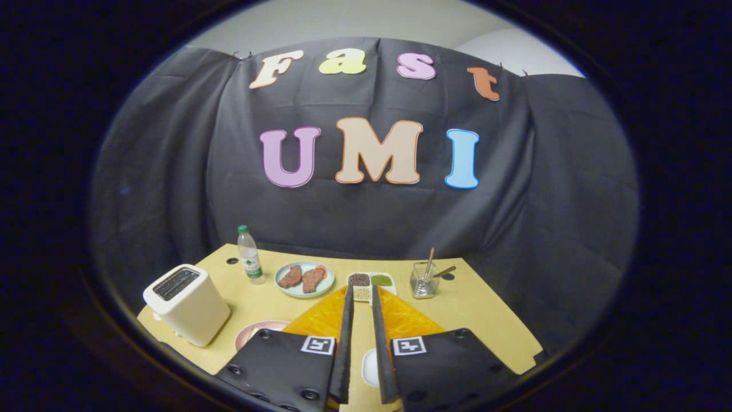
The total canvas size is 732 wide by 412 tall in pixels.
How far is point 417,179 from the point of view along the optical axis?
2.671 feet

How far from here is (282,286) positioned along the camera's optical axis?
0.52 metres

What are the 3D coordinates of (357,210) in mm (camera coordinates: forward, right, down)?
(855, -62, -16)

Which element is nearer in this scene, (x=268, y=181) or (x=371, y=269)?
(x=371, y=269)

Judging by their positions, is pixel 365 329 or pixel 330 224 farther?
pixel 330 224

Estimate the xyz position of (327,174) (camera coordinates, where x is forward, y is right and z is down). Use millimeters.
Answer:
(809, -194, -201)

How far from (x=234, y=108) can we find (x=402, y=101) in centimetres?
95.2

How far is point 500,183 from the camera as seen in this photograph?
0.77m

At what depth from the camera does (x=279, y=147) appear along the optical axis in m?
0.78

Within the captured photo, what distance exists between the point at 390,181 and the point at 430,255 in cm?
40.5

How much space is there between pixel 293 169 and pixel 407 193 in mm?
545

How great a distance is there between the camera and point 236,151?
760mm

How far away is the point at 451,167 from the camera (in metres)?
0.80

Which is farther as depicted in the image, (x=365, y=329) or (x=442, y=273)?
(x=442, y=273)

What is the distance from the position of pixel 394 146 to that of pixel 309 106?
0.47 m

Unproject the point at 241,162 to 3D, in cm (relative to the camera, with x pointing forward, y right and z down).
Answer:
(77.8, -68.4, -30.5)

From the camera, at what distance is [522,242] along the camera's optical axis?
0.81m

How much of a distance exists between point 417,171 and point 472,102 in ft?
1.85

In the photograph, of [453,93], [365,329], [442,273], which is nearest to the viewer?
[365,329]

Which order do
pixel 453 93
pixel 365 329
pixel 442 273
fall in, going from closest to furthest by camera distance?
pixel 365 329, pixel 442 273, pixel 453 93

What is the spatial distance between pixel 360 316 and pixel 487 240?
0.78 metres

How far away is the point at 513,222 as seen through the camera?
83.1 centimetres

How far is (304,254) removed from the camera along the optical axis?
90.7cm
